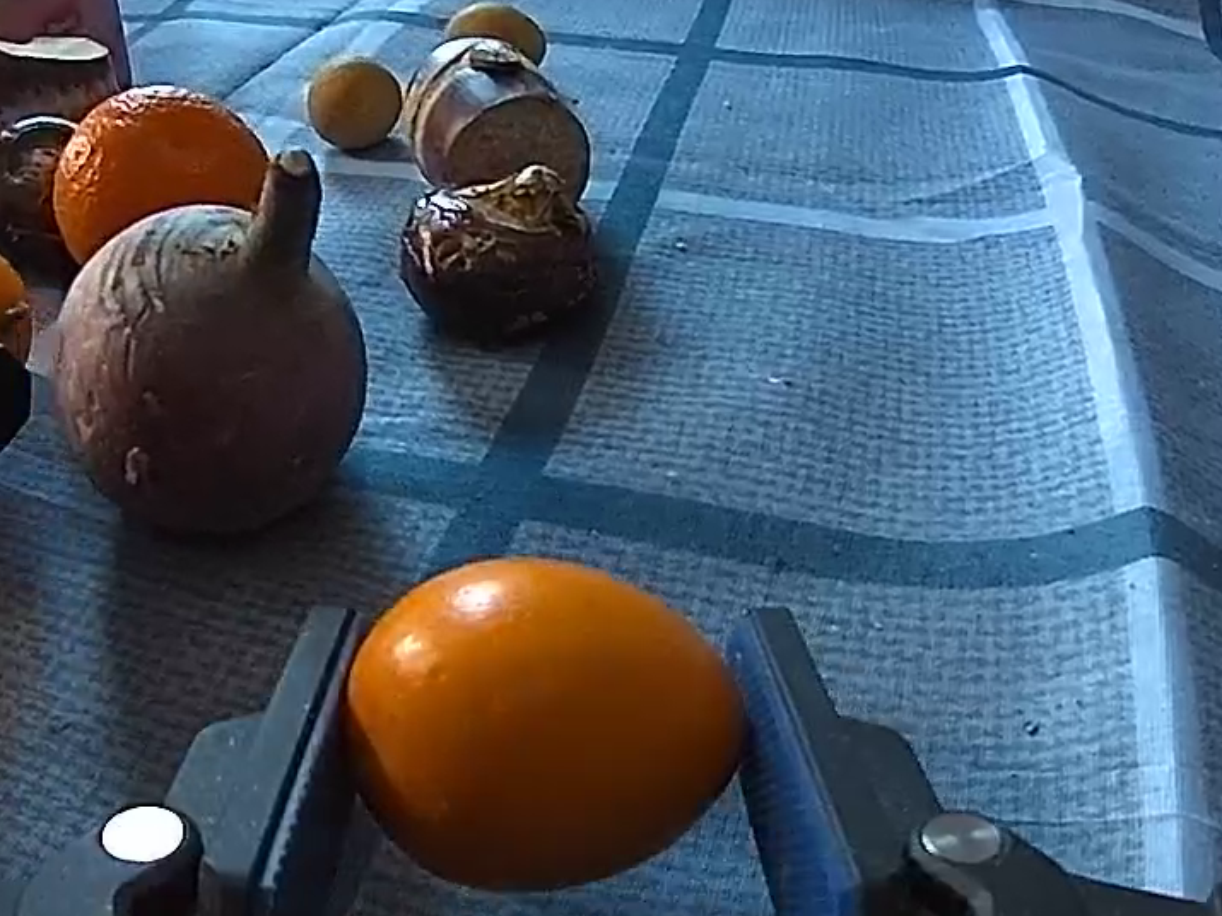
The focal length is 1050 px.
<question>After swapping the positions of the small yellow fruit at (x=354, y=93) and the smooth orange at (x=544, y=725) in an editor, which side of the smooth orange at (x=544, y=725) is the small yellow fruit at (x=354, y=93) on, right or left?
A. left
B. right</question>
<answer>B.</answer>
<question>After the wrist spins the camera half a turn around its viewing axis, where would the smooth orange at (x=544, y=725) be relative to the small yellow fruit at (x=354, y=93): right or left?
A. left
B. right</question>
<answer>A.</answer>
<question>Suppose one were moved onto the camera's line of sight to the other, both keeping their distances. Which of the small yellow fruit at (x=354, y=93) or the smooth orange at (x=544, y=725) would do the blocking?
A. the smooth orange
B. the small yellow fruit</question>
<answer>A.</answer>
